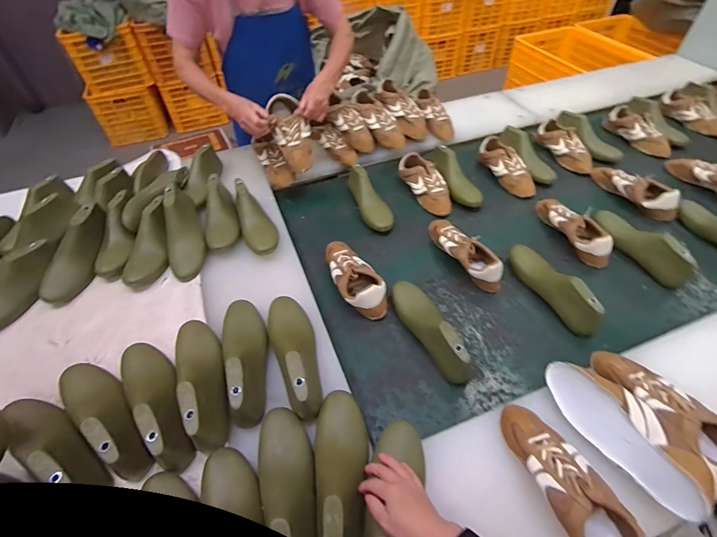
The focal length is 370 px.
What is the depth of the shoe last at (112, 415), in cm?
63.2
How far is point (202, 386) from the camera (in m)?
0.628
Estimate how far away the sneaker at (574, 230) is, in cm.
98.4
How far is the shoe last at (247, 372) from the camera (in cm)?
70.0
